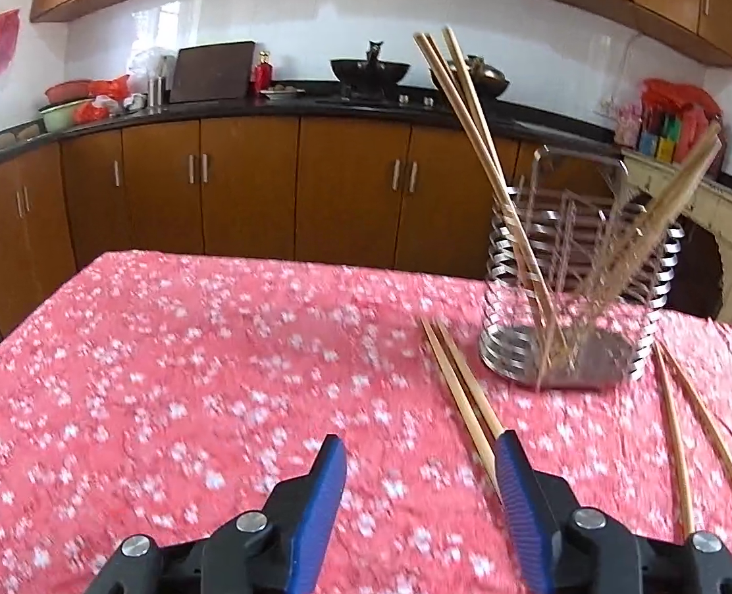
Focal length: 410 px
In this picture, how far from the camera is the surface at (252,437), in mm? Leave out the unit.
220
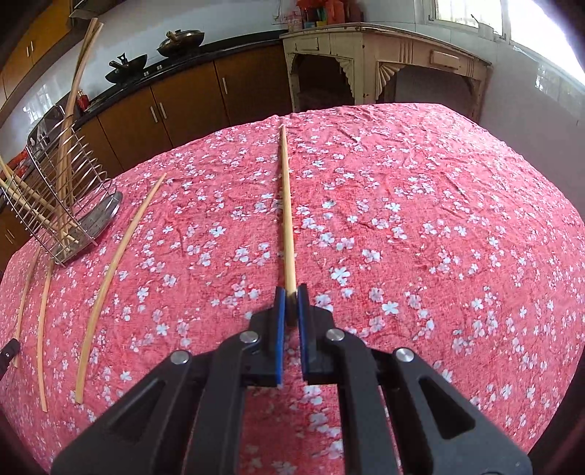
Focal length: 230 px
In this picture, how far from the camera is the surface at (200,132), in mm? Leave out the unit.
1169
